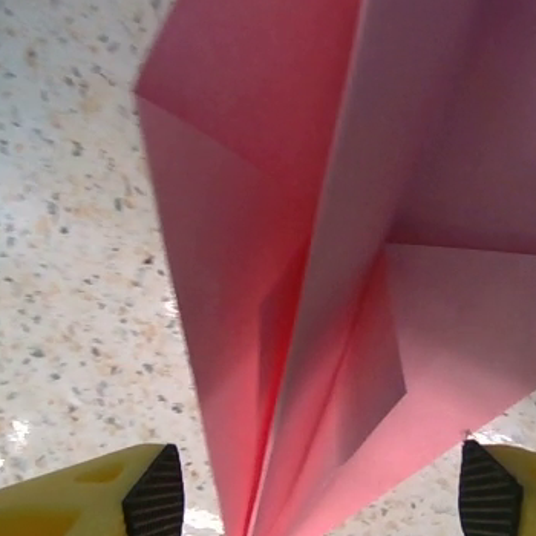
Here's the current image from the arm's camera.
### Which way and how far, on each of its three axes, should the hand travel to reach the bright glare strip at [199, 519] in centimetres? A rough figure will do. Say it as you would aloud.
Three centimetres left, six centimetres down, four centimetres forward

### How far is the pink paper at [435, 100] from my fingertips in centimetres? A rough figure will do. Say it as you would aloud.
Seven centimetres

